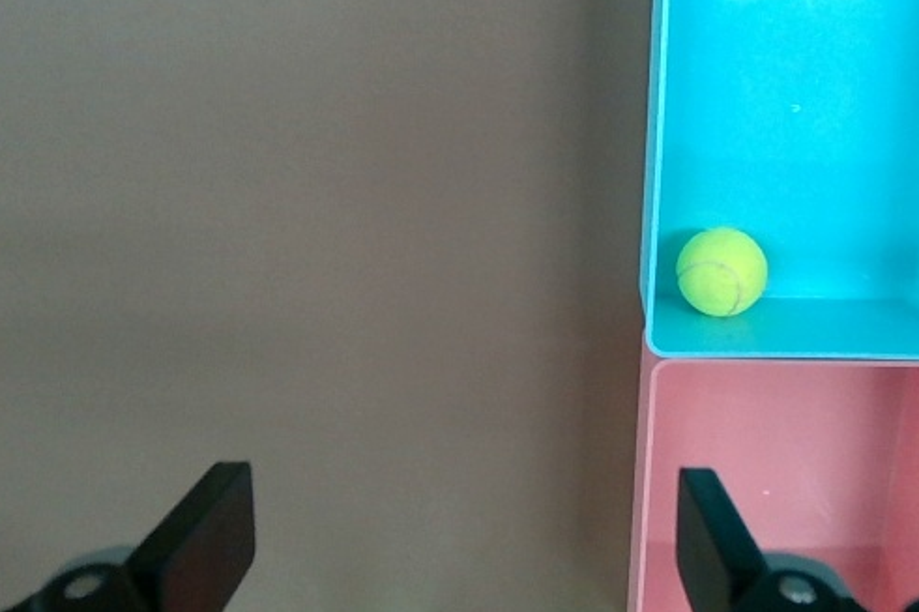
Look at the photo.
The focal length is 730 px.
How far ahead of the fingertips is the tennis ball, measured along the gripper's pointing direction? 0.355 meters
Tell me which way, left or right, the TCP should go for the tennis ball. right
